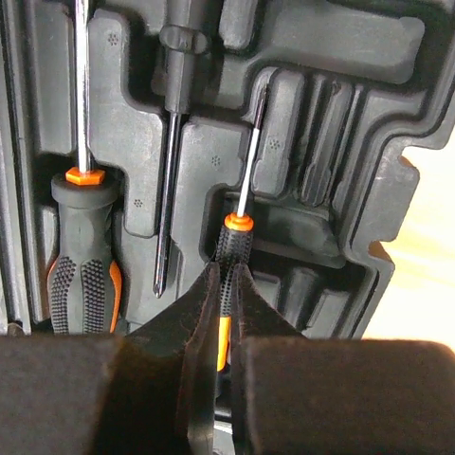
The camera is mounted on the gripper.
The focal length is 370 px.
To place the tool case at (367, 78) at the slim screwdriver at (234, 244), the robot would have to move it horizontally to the left in the image.
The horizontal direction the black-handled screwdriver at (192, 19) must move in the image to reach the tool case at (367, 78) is right.
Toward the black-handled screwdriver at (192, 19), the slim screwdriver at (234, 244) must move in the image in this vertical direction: up.
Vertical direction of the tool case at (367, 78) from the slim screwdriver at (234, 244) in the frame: up
